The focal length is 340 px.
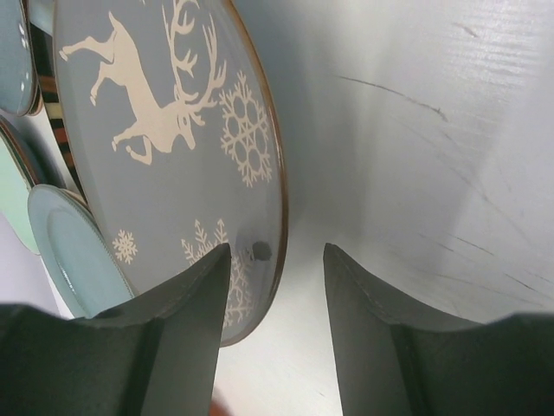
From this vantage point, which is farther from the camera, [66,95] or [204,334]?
[66,95]

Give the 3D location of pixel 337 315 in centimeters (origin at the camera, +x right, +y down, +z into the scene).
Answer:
(2.0, 3.5, 11.5)

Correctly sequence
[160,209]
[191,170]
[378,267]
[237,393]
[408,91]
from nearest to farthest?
[408,91], [378,267], [191,170], [160,209], [237,393]

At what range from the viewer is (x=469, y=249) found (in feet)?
0.444

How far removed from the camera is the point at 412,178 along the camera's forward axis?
0.455 ft

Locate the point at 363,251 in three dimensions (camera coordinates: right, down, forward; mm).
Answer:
(42, 19, 168)

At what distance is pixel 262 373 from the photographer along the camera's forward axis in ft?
0.894

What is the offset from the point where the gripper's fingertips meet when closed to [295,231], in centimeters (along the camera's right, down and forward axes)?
(1.1, -0.7, 4.1)

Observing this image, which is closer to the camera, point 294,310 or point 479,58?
point 479,58

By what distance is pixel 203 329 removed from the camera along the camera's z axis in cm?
9.9

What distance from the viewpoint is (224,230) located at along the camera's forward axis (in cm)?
17.5

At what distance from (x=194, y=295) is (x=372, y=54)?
109mm

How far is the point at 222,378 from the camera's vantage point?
0.323 meters

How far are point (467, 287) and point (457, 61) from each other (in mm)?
90

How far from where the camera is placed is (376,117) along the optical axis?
0.138m

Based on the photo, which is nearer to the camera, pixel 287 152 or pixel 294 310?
pixel 287 152

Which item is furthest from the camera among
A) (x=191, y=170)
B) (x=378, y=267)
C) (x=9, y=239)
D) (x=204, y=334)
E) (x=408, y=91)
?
(x=9, y=239)

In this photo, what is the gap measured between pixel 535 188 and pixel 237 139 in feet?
0.372

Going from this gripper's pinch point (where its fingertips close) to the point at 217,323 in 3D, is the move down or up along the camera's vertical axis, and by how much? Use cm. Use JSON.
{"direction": "down", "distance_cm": 2.2}

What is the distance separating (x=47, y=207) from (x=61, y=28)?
0.714 ft

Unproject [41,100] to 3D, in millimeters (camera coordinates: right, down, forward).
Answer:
(-207, -97, 292)

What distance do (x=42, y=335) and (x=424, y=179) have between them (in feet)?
0.436

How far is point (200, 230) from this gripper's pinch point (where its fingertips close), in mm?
62

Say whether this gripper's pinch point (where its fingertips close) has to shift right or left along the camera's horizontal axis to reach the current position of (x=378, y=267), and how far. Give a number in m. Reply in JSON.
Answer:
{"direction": "right", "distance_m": 0.051}

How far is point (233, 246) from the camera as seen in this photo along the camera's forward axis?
170mm

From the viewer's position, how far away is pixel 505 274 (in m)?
0.130

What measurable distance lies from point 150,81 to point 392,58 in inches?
4.95
